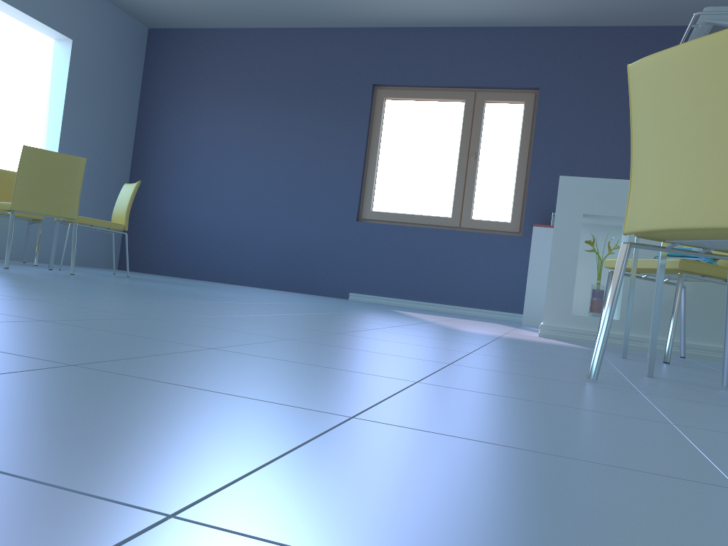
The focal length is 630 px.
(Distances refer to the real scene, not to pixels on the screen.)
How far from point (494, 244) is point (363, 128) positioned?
1.60m

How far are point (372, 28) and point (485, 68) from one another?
1126mm

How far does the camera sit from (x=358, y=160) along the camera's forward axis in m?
5.74

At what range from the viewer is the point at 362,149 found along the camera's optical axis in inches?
226

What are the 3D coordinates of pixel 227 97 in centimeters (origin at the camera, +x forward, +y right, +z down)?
(617, -134, -172)

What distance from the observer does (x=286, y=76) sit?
236 inches

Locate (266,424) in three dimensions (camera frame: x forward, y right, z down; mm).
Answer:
(634, -98, 152)

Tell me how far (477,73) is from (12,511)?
219 inches

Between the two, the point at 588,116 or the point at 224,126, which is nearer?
the point at 588,116

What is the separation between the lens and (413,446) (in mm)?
613

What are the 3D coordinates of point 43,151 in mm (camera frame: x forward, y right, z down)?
(3571, -1818, -691)

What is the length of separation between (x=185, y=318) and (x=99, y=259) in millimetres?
4900

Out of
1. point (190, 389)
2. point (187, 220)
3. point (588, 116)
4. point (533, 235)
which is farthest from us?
point (187, 220)

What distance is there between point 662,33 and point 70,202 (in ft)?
15.1

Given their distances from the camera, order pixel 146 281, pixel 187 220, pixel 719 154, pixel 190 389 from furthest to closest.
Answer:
pixel 187 220, pixel 146 281, pixel 719 154, pixel 190 389

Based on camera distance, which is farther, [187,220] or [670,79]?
[187,220]

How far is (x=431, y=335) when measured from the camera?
2.22m

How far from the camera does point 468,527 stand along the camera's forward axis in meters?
0.42

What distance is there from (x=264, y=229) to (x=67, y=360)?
5.17m

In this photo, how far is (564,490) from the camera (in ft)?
1.73

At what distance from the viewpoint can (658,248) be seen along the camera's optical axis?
1423 millimetres

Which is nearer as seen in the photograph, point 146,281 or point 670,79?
point 670,79

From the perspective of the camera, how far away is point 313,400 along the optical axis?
0.78m
